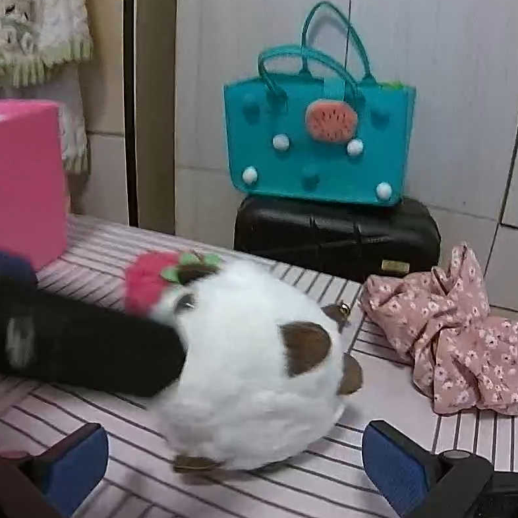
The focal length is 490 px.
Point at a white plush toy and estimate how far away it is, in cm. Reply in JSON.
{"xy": [268, 371], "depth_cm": 15.8}
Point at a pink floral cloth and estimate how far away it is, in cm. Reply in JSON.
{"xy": [470, 356], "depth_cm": 20.9}
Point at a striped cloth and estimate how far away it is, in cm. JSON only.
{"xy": [316, 508], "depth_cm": 17.8}
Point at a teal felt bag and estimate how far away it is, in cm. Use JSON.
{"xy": [308, 136], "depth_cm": 75.4}
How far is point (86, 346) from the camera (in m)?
0.087
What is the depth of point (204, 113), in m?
0.958
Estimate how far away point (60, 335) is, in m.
0.081
